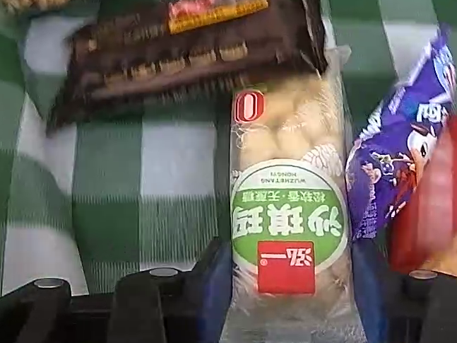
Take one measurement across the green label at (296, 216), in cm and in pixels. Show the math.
Physical size ≈ 3.3 cm
Endpoints: (232, 216), (346, 216)
Apparent size = 346 − 232 = 114 px
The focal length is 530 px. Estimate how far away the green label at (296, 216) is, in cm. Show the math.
Distance from the camera = focal length × physical size / apparent size = 530 × 3.3 / 114 = 15.3 cm
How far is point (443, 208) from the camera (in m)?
0.21
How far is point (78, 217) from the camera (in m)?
0.19
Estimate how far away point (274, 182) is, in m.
0.15
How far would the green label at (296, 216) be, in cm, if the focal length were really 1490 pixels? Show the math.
Distance from the camera = focal length × physical size / apparent size = 1490 × 3.3 / 114 = 43.1 cm
